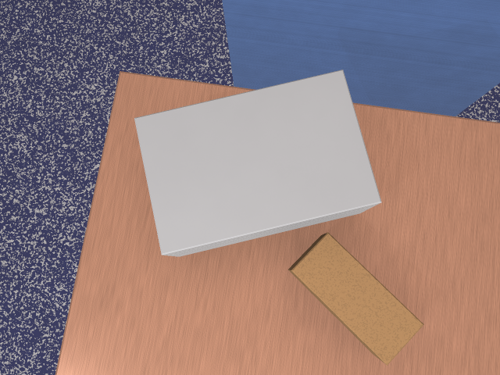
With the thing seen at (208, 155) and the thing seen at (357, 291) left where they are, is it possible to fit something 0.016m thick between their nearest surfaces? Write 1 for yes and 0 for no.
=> 0
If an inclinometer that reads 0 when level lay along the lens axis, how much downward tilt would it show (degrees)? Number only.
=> 80
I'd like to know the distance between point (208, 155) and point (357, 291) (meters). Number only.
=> 0.133
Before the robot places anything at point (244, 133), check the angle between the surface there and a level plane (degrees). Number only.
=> 0
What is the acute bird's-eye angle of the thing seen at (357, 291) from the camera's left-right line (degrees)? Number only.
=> 45
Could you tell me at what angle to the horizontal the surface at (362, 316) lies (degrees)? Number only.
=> 0
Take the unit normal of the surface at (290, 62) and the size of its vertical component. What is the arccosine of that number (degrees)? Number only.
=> 90
